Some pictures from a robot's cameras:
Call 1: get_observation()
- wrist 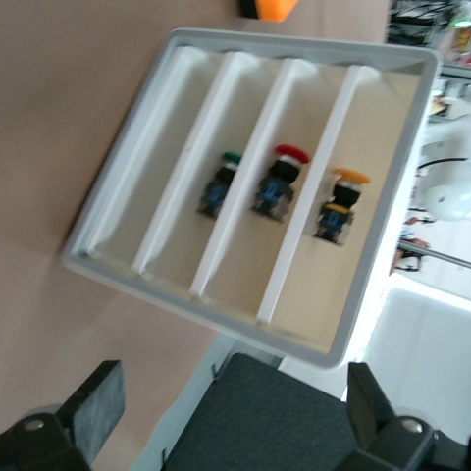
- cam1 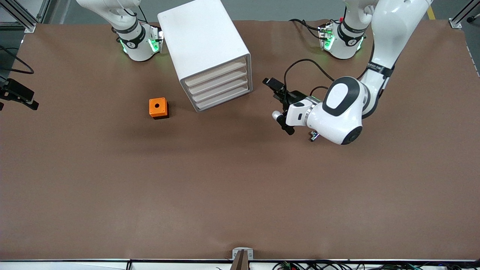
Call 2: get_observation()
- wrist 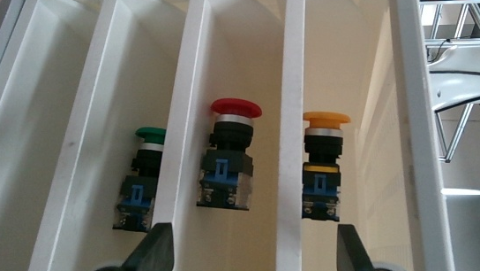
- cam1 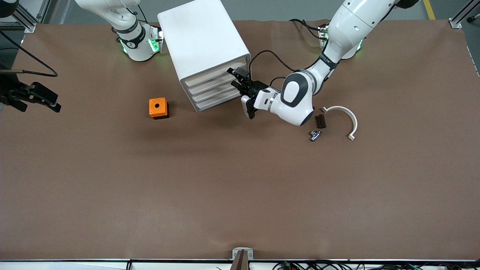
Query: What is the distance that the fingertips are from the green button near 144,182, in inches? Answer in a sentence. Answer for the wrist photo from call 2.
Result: Distance is 4.9 in.
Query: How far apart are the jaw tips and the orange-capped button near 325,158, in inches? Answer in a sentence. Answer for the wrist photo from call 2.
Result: It's 4.2 in.
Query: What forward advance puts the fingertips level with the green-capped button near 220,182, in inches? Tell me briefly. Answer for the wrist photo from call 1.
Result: 11.0 in.
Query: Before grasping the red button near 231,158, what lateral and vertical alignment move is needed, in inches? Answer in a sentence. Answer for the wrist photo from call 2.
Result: Shift 0.8 in left and 1.1 in up.
